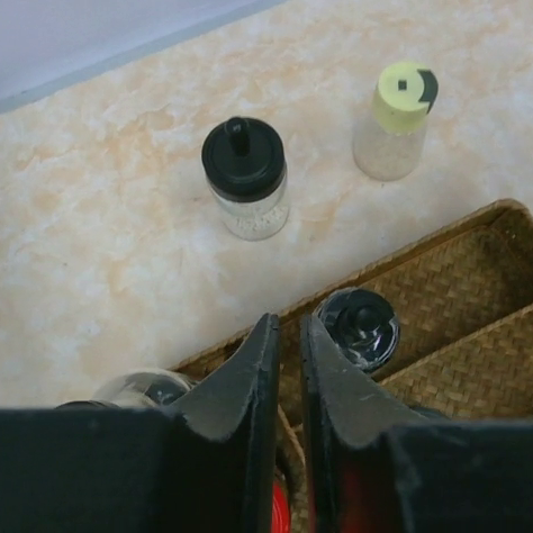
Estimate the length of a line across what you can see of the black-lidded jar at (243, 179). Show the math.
Physical span ~ 5.8 cm
Endpoints: (211, 189), (285, 167)
Span in pixels = sqrt((285 - 211)**2 + (189 - 167)**2) = 77 px
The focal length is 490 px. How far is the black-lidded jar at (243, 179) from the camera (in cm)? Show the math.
Depth = focal length * physical span / span in pixels = 490 * 5.8 / 77 = 36.9 cm
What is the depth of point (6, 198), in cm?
47.7
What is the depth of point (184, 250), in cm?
45.7
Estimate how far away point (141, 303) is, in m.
0.444
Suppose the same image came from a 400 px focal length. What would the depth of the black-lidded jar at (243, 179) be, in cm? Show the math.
Depth = focal length * physical span / span in pixels = 400 * 5.8 / 77 = 30.1 cm
